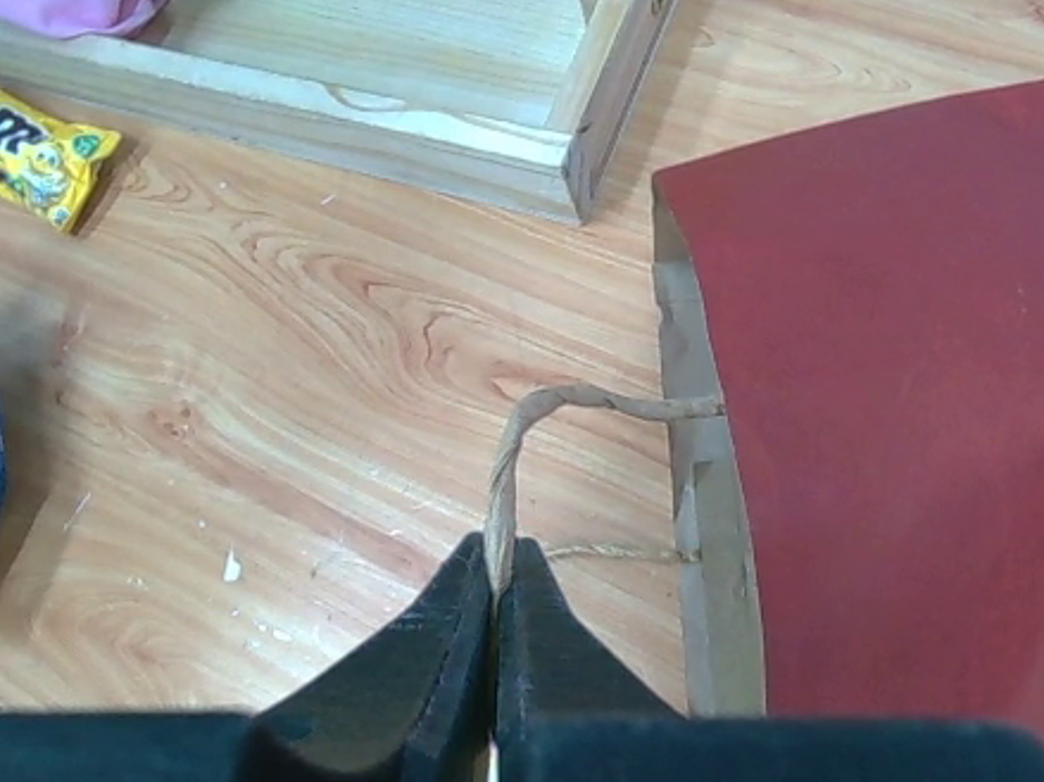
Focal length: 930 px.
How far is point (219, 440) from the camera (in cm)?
44.9
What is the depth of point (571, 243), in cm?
43.5
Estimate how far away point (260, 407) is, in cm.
44.9
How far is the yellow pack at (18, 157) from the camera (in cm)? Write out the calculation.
True size ≈ 5.0 cm
Edge pixels: (2, 196), (38, 113)
Size in pixels = √((38 − 2)² + (196 − 113)²) = 90 px
Depth = focal length × true size / size in pixels = 930 × 5.0 / 90 = 51.7 cm
